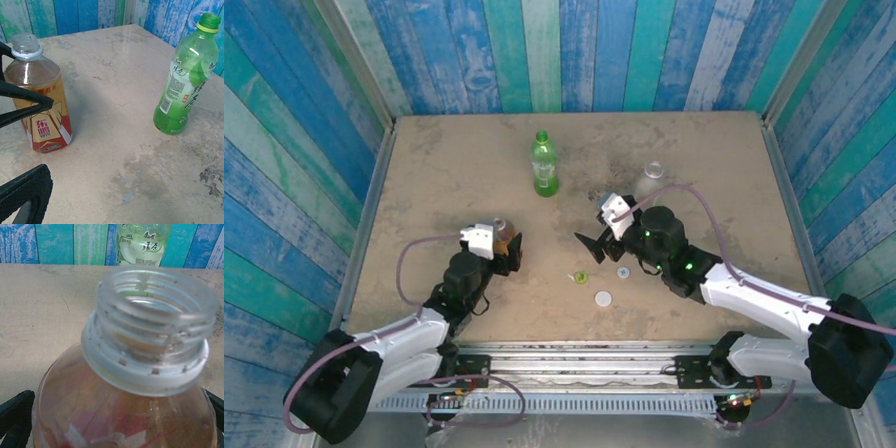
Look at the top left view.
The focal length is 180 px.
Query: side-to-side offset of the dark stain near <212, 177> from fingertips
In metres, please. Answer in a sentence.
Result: Lining my fingers up with the dark stain near <212, 177> takes a sideways move of 0.128 metres right.
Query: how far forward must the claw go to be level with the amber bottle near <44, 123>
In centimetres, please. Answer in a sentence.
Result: Ignoring sideways offset, the amber bottle near <44, 123> is ahead of the fingertips along the gripper's axis by 14.7 centimetres.
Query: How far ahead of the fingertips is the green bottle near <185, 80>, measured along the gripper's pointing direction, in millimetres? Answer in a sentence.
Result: In the gripper's forward direction, the gap from the tips to the green bottle near <185, 80> measures 197 millimetres.
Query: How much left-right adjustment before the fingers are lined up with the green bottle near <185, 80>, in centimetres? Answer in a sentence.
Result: I need to move sideways to line up with the green bottle near <185, 80>, and the move is 7.0 centimetres right.
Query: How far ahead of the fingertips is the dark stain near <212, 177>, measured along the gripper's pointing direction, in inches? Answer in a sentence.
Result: Measured along the approach axis, the fingertips are short of the dark stain near <212, 177> by 6.3 inches.
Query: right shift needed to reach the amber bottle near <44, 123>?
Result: No
